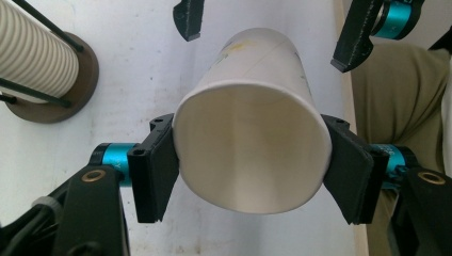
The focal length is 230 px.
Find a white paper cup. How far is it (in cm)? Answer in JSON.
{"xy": [231, 173], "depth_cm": 10.3}
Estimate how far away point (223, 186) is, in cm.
10.1
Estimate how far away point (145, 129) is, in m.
0.240
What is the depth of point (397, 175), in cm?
6.6
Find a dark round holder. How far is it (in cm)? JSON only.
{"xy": [46, 113], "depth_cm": 24.2}
